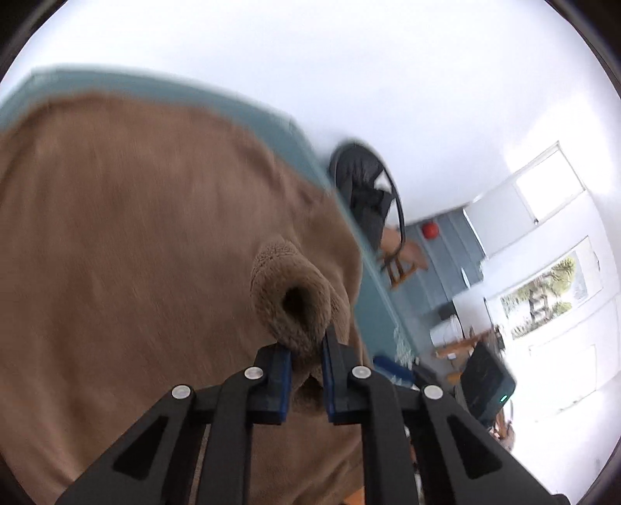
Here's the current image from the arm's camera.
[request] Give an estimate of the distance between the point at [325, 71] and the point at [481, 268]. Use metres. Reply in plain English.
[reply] Approximately 2.980 m.
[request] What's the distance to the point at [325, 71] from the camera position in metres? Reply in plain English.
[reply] Estimated at 0.510 m.
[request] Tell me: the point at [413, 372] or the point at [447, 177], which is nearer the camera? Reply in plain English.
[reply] The point at [413, 372] is closer to the camera.
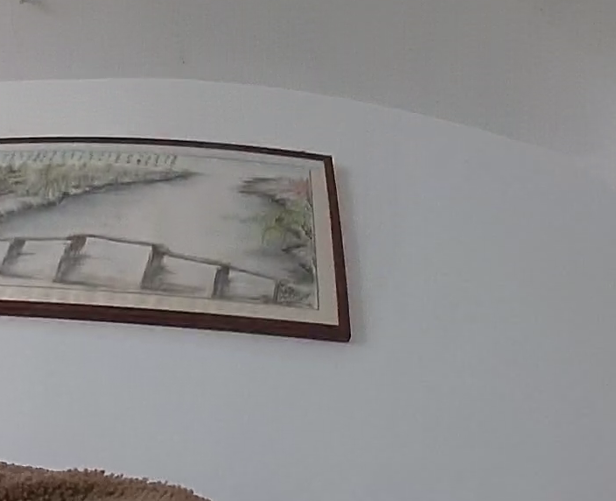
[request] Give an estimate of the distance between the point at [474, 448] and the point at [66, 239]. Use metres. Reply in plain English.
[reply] Approximately 0.990 m.
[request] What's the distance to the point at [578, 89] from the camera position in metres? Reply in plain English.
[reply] Estimated at 1.823 m.
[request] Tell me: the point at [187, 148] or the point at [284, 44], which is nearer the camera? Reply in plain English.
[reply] The point at [187, 148] is closer to the camera.
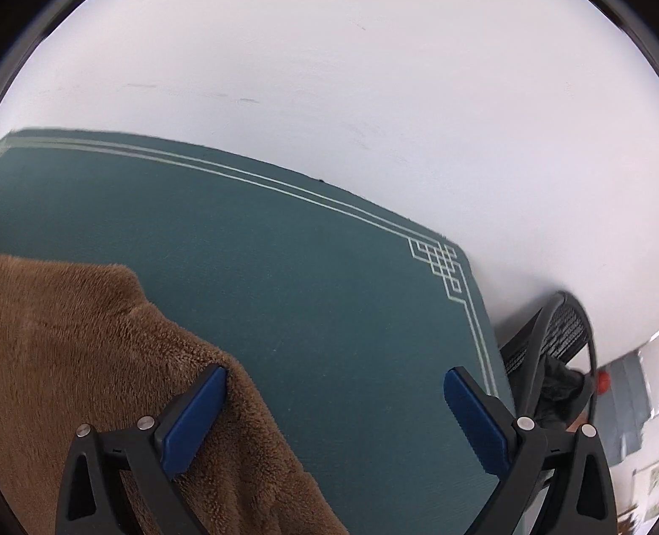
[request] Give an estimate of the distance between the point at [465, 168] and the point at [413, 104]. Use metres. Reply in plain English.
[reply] Approximately 0.103 m.
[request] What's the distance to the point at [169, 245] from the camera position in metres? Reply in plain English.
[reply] Estimated at 0.139 m.
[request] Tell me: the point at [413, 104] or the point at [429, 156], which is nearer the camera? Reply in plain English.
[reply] The point at [413, 104] is closer to the camera.
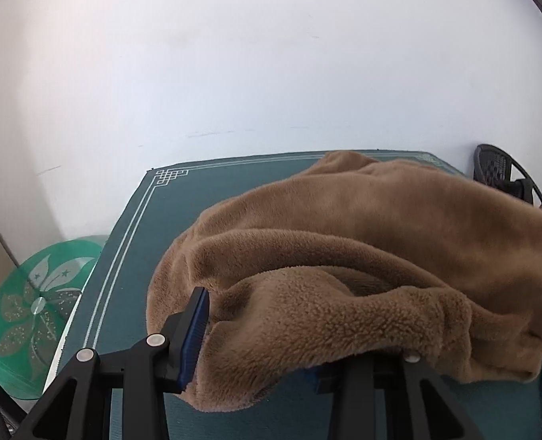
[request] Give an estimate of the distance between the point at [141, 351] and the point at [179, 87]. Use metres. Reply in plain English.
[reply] Approximately 0.562 m.
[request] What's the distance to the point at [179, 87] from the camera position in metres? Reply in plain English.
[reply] Estimated at 0.472 m.
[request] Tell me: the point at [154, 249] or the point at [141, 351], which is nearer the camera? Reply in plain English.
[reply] The point at [141, 351] is closer to the camera.
